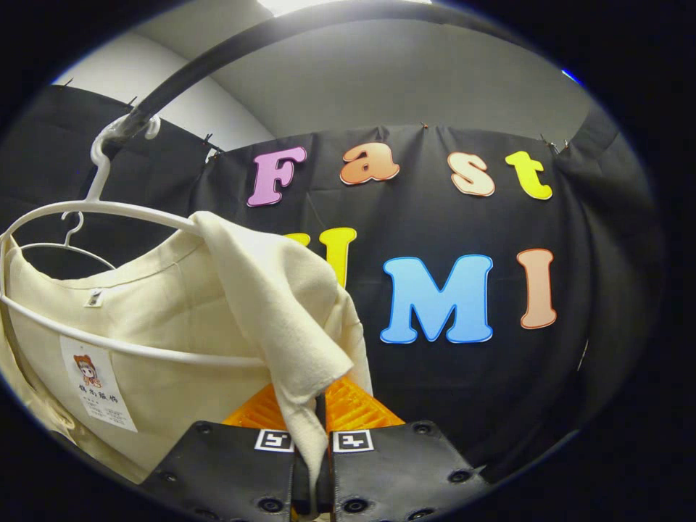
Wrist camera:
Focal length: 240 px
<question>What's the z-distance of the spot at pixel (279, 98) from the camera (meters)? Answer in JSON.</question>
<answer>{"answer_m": 1.624}</answer>
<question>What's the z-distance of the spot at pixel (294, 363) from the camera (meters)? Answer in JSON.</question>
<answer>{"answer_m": 0.092}</answer>
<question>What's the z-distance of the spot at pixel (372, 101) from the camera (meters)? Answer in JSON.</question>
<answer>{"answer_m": 1.638}</answer>
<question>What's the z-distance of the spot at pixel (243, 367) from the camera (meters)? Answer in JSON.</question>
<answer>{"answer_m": 0.136}</answer>
